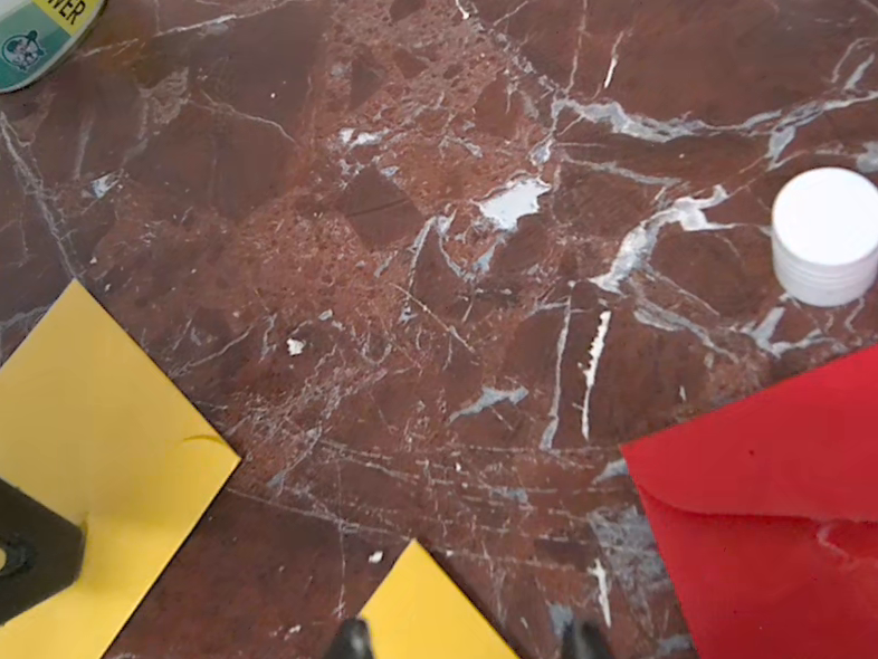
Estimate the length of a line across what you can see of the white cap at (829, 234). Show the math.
Real size ~ 3.0 cm
Edge pixels: (829, 168), (829, 306)
Apparent size = 306 - 168 = 138 px
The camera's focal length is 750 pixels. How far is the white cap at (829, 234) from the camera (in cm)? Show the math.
Distance = focal length * real size / apparent size = 750 * 3.0 / 138 = 16.3 cm
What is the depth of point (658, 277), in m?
0.201
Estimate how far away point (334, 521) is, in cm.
20.1
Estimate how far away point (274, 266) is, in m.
0.249
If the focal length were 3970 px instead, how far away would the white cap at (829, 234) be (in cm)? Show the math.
Distance = focal length * real size / apparent size = 3970 * 3.0 / 138 = 86.3 cm
